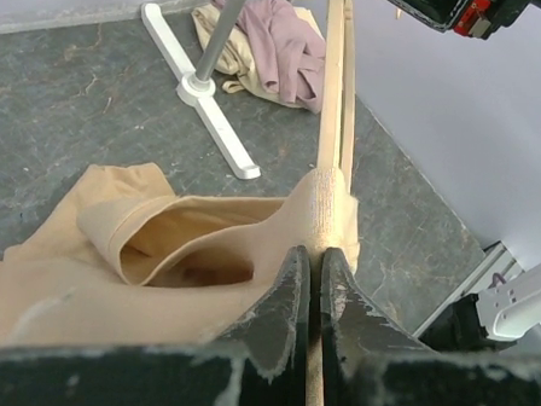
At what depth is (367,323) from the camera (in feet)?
0.276

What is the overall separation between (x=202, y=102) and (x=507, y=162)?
0.570 m

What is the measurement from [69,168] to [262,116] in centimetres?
33.2

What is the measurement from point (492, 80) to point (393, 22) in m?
0.234

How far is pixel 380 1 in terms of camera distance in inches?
35.97

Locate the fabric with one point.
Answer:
(111, 265)

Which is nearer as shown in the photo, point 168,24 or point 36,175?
point 36,175

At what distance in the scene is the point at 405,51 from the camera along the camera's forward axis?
919 millimetres

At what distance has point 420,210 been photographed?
34.74 inches

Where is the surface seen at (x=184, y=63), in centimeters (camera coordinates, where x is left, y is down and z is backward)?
(14.2, -23.4, -80.2)

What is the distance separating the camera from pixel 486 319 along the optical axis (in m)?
0.594

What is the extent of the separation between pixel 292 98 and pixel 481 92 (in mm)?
354

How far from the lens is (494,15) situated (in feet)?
0.652

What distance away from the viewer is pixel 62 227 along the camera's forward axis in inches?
21.63

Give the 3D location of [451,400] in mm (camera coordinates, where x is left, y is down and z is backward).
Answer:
(-12, 13, -31)

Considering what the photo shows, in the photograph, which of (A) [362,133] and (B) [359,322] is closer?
(B) [359,322]

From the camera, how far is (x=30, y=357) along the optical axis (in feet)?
0.119

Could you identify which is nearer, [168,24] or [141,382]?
[141,382]
